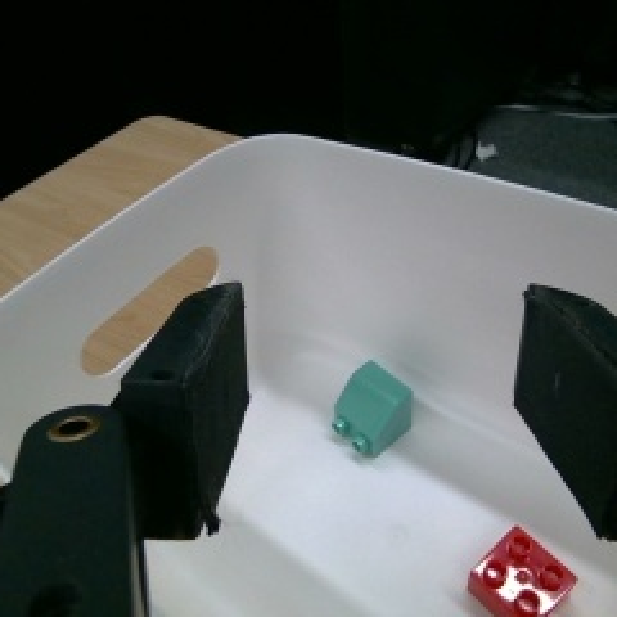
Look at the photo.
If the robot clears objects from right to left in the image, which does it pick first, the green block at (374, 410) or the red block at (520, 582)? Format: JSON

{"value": "the red block"}

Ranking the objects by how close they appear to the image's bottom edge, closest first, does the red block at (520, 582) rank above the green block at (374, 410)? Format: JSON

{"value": "yes"}

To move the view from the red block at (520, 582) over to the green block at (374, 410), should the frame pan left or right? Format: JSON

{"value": "left"}

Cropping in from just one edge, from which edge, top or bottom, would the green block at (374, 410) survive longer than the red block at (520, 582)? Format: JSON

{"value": "bottom"}

